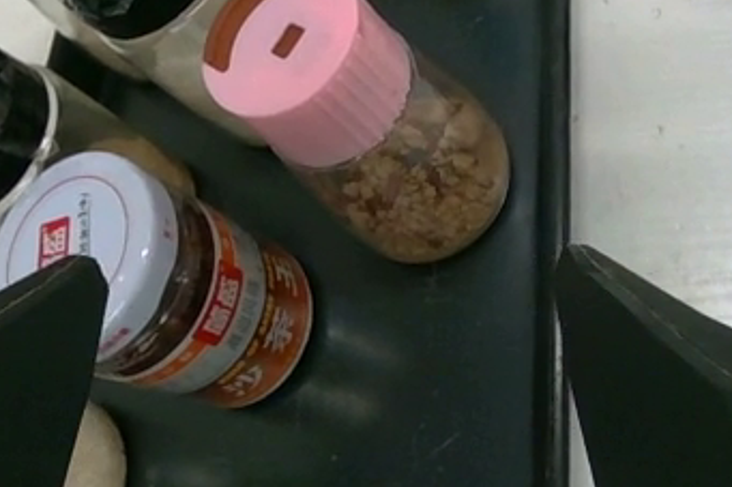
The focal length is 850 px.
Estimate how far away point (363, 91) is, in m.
0.214
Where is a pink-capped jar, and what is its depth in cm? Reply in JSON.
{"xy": [391, 142], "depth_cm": 23.3}
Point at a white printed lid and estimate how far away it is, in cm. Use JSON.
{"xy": [97, 207], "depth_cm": 23.8}
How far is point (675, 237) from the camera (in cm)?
26.0
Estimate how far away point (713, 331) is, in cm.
10.0
